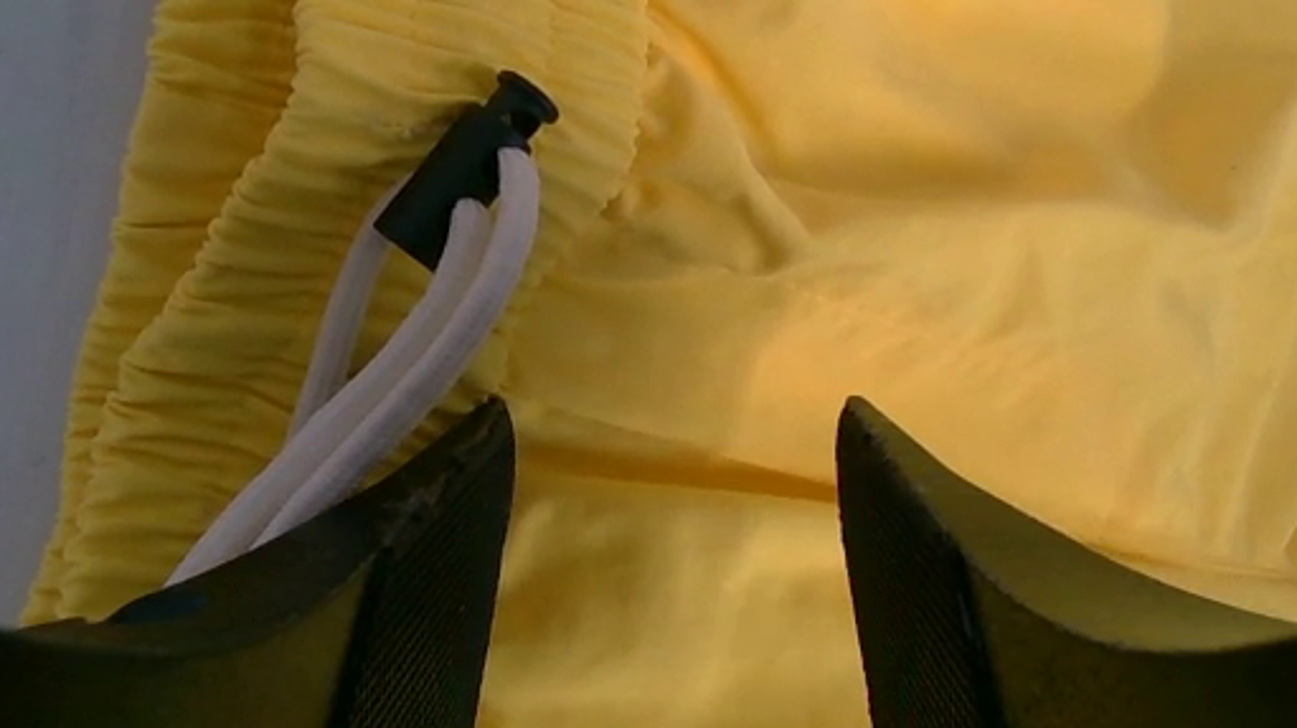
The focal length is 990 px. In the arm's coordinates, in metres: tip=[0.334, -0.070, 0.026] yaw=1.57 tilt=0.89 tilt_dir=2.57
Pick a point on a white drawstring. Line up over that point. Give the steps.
White drawstring: pixel (407, 361)
Spot straight below the gripper: (632, 410)
Error right in the picture ≈ -0.047 m
Error up in the picture ≈ 0.020 m
Picture right, in the arm's axes = (cos(yaw), sin(yaw)) = (cos(1.57), sin(1.57)) = (0.001, 1.000)
Picture up, in the arm's axes = (-sin(yaw), cos(yaw)) = (-1.000, 0.001)
Move = error right × picture right + error up × picture up = -0.047 × (0.001, 1.000) + 0.020 × (-1.000, 0.001) = (-0.020, -0.047) m
New position = tip + move = (0.334, -0.070) + (-0.020, -0.047) = (0.314, -0.117) m
Length of the move = √((-0.020)² + (-0.047)²) = 0.051 m
Already lined up (within 0.02 m)? 0.051 ≥ 0.02, so no
